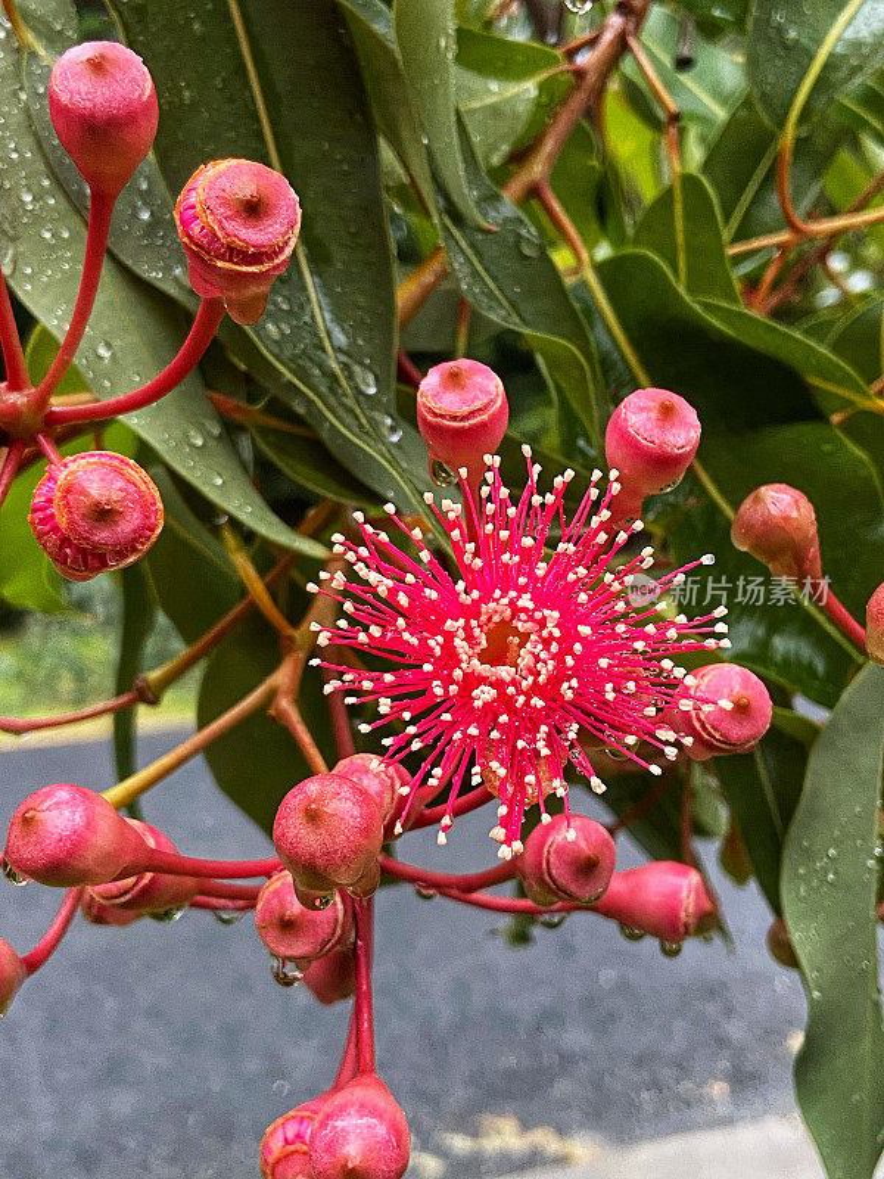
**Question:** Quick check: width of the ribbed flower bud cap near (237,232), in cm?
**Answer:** 1.1 cm

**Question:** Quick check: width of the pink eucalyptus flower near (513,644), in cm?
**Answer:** 4.1 cm

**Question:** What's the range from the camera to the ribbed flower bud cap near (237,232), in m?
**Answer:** 0.157 m

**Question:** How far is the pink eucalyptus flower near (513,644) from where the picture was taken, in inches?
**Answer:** 7.3 in

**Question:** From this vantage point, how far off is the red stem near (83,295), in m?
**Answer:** 0.174 m

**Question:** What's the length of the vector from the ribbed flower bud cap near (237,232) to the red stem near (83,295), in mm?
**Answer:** 24 mm

